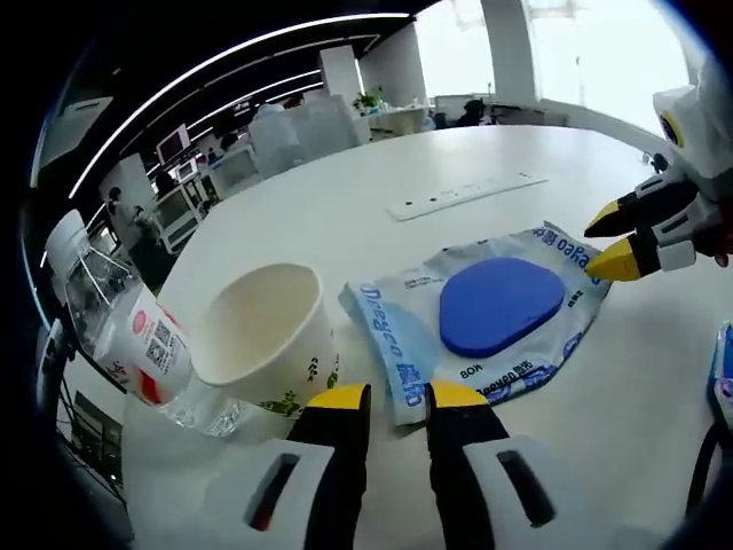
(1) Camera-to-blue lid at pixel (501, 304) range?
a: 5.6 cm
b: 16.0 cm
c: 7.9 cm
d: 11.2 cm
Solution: b
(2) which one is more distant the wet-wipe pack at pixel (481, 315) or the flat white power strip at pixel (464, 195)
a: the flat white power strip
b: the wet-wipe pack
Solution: a
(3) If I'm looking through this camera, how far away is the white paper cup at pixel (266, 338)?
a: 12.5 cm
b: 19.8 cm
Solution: a
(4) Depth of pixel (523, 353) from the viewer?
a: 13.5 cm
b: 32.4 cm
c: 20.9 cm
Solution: a
